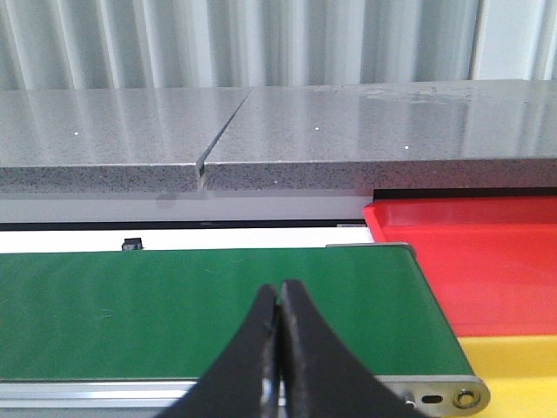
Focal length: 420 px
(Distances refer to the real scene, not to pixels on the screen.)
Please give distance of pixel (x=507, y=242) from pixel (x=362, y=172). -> 18cm
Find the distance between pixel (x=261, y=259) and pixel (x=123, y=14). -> 84cm
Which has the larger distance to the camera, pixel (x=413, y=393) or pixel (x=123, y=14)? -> pixel (x=123, y=14)
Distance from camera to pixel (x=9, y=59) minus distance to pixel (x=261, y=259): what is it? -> 66cm
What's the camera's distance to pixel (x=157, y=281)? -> 33cm
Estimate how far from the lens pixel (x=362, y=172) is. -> 51cm
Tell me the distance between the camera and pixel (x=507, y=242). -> 50cm
